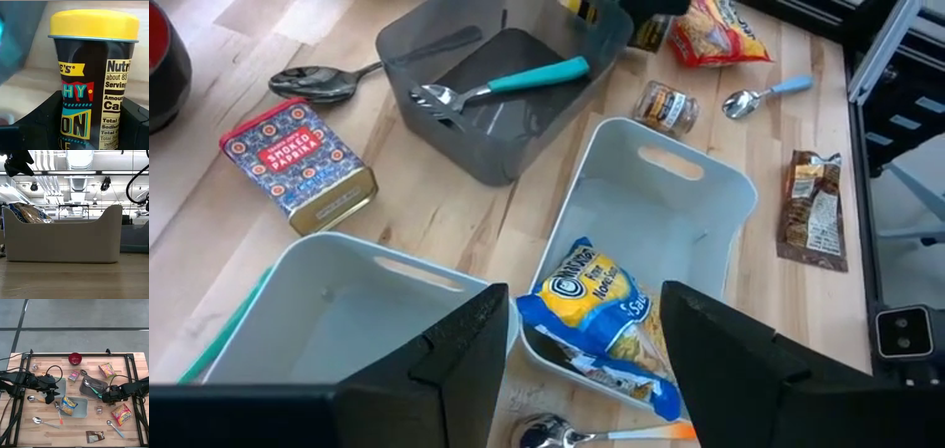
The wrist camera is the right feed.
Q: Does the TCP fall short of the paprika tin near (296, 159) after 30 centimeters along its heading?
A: nope
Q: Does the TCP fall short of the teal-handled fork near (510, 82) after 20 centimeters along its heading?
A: yep
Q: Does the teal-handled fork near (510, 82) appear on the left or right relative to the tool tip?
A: left
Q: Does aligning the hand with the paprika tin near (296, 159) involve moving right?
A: nope
